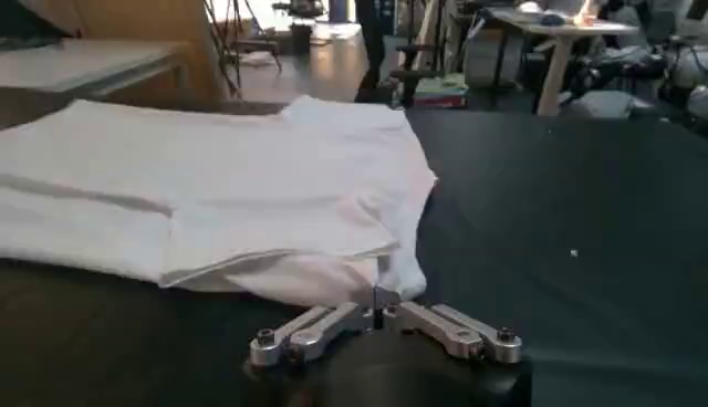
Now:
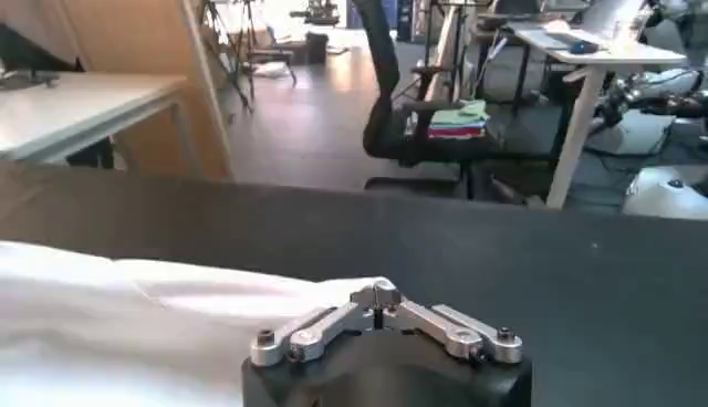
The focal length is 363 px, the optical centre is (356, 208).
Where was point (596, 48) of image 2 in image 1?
[563, 21]
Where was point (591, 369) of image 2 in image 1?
[541, 183]
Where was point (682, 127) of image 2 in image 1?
[643, 110]
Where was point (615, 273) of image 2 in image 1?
[563, 142]
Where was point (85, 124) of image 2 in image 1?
[101, 74]
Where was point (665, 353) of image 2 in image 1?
[593, 176]
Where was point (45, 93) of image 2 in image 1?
[53, 52]
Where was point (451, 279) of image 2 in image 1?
[439, 146]
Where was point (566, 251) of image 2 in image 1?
[527, 132]
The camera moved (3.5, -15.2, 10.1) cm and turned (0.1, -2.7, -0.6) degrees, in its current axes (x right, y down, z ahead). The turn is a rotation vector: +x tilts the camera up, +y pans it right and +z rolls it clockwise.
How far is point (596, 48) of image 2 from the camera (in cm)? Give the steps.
Match in image 1: (563, 21)
Lens distortion: small
With the camera's turn undone = (563, 21) rotated by (-0.1, 2.7, 0.6) degrees = (588, 19)
Parallax in y = 19 - 48 = -29 px
Pixels from centre = 19 - 208 = -189 px
Depth = (focal length · move down - pixels from centre · move ahead) / parallax = (363 · (-15.2) - (-189) · 10.1) / (-29) = (-5517.6 - (-1908.9)) / (-29) = -3608.7 / (-29) = 124.4 cm
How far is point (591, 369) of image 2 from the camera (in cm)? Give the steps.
Match in image 1: (541, 183)
Lens distortion: small
With the camera's turn undone = (541, 183) rotated by (-0.1, 2.7, 0.6) degrees = (563, 185)
Parallax in y = 185 - 369 = -184 px
Pixels from centre = 185 - 208 = -23 px
Depth = (focal length · move down - pixels from centre · move ahead) / parallax = (363 · (-15.2) - (-23) · 10.1) / (-184) = (-5517.6 - (-232.3)) / (-184) = -5285.3 / (-184) = 28.7 cm
